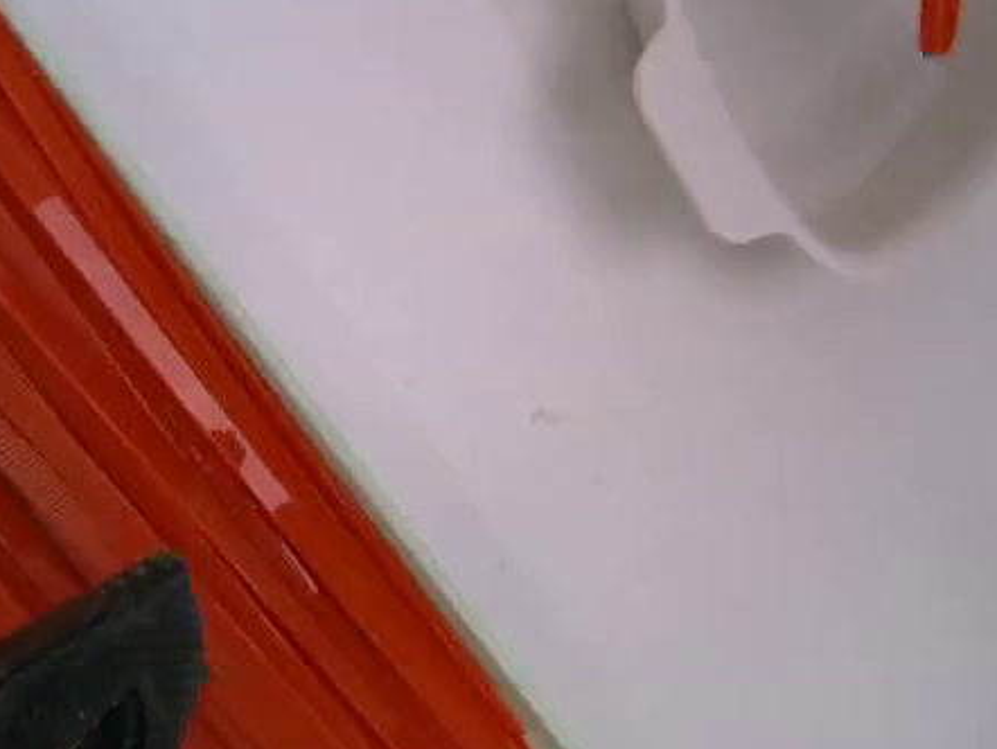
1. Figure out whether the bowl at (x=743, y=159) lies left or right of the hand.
Right
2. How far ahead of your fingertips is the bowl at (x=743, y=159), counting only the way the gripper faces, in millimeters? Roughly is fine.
Approximately 157 mm
